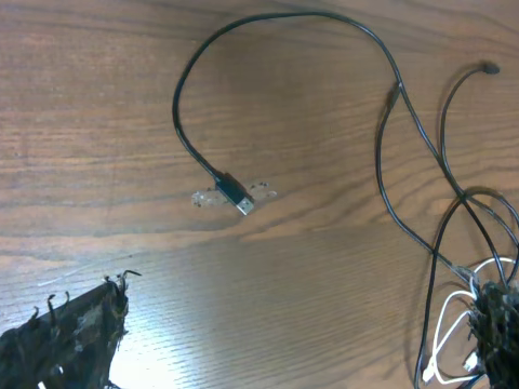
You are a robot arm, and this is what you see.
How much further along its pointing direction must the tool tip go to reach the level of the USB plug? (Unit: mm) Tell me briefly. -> 230 mm ahead.
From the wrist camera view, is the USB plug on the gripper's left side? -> Yes.
